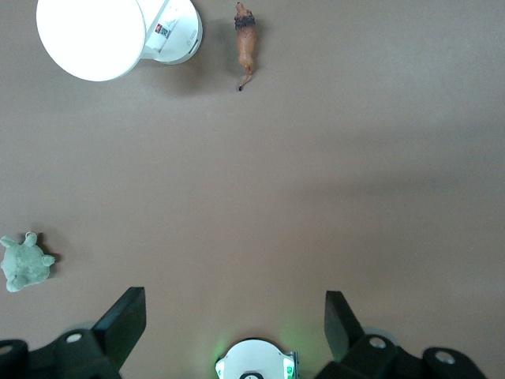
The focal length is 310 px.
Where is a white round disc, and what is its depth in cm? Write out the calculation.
Location: (93, 37)
Edge pixels: (42, 40), (144, 40)
Span in pixels = 144 − 42 = 102 px
True span ≈ 10.8 cm
Distance from the camera = focal length × true span ÷ span in pixels = 310 × 10.8 ÷ 102 = 32.8 cm
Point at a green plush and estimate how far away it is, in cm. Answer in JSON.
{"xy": [25, 264], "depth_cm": 63.0}
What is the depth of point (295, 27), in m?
0.540
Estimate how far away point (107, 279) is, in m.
0.685
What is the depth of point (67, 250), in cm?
66.6
